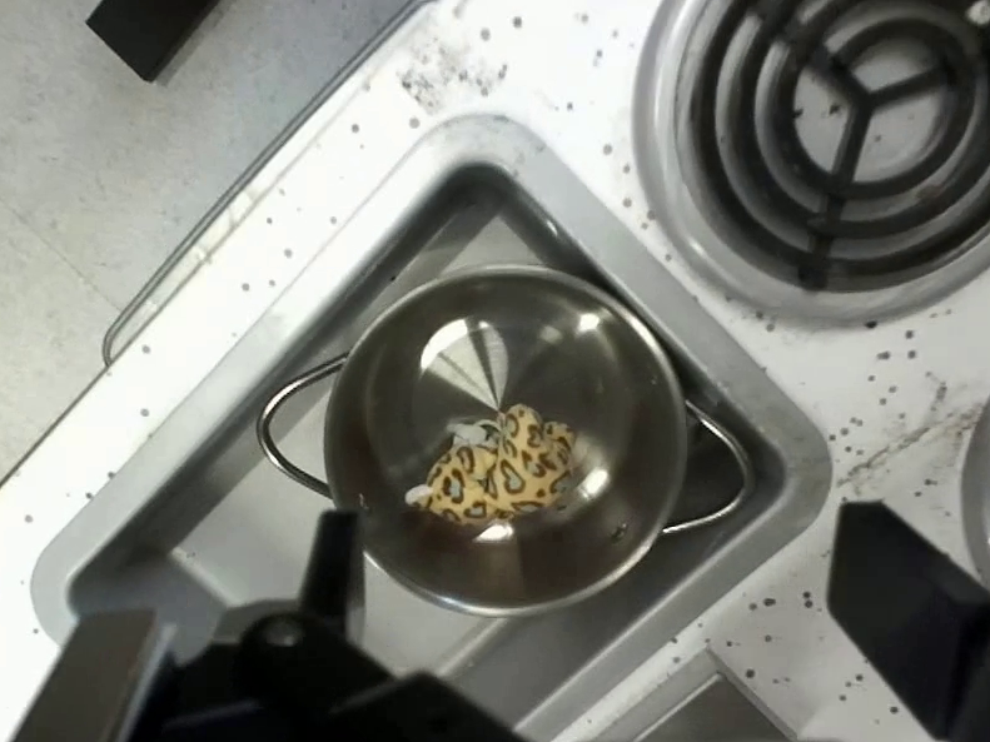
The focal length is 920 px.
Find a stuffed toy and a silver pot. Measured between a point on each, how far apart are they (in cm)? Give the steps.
Stuffed toy: pixel (510, 474), depth ≈ 33.9 cm
Silver pot: pixel (397, 374), depth ≈ 33.2 cm
Offset in the image plane ≈ 5.5 cm
Depth offset = 33.9 − 33.2 = 0.7 cm
Distance = √(offset in the image plane² + depth offset²) = √(5.5² + 0.7²) = 5.5 cm
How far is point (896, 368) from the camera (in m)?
0.31
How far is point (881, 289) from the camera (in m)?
0.29
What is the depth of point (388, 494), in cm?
34.4
